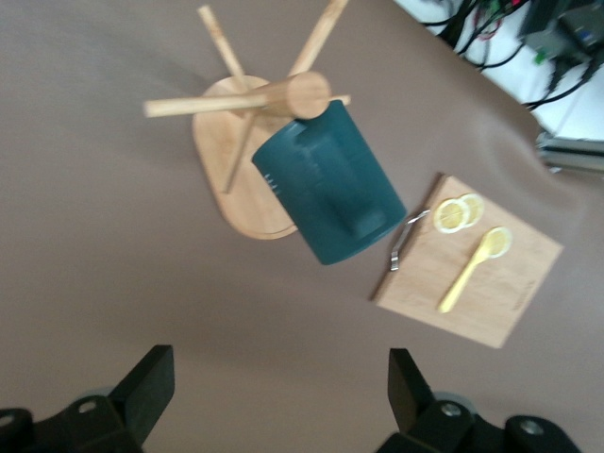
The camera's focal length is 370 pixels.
- Which half of a non-mirrored copy of this photo contains the cutting board at (502, 287), right or left?
A. right
B. left
- A.
- If the goal is to get the cutting board at (502, 287) nearer the photo's vertical midline, should I tap its right or left side?
A. left
B. right
- B.
